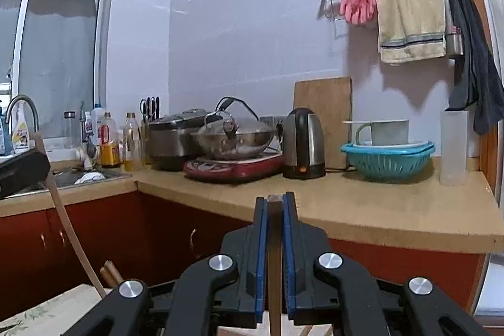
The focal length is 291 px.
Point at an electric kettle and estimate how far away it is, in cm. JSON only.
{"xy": [304, 145], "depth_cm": 91.1}
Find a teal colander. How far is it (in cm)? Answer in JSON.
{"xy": [387, 157], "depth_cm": 76.2}
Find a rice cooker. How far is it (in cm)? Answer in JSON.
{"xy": [176, 136], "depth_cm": 112.7}
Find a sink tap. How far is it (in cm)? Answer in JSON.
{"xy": [35, 113], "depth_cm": 96.6}
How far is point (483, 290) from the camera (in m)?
0.939
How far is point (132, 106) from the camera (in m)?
1.540
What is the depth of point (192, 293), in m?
0.066
